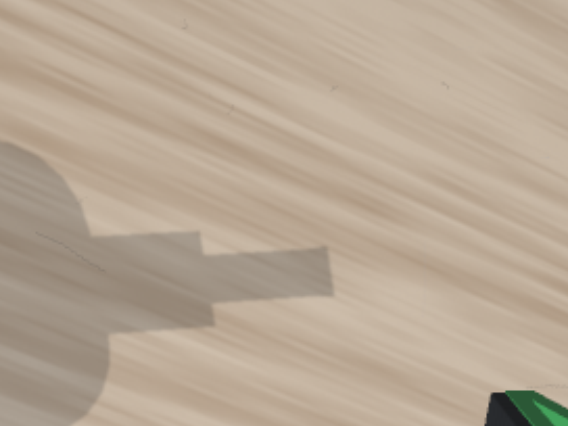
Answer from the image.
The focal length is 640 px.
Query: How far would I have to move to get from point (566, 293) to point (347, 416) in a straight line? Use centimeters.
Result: 5.9 centimeters
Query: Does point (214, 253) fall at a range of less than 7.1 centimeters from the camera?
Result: no
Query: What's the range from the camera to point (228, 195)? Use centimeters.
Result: 13.6 centimeters
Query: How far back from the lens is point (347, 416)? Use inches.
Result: 5.7 inches
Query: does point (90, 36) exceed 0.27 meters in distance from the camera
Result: no
